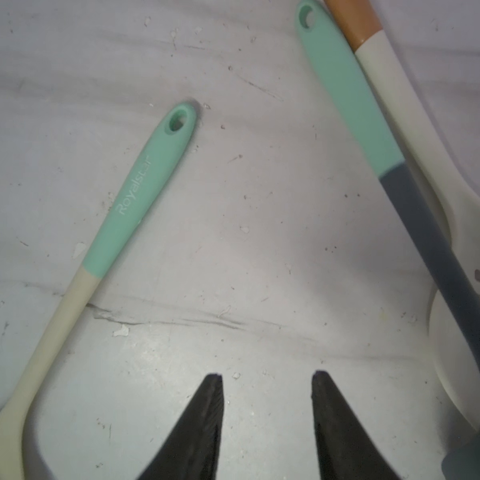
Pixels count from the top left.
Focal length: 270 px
the mint-green handle near (155, 164) observed depth	0.157 meters
the mint-green handle near (155, 164) actual length	0.109 meters
